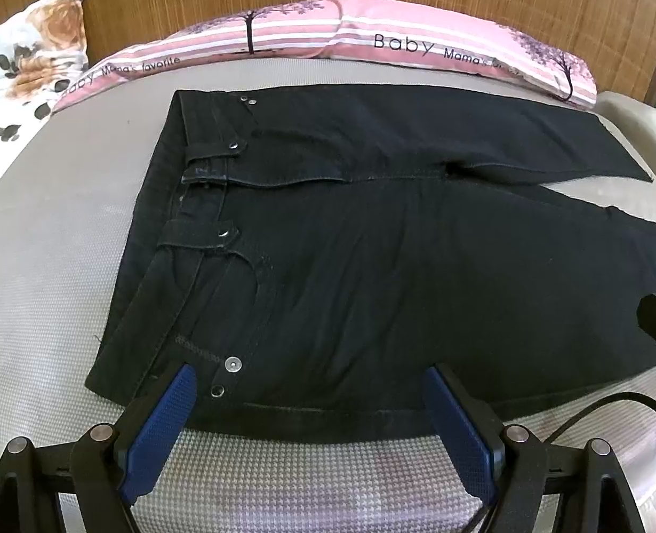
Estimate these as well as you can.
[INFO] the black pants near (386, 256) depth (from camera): 22.1 centimeters
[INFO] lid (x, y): not visible
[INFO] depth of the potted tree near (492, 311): potted tree not found
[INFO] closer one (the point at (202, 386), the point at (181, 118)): the point at (202, 386)
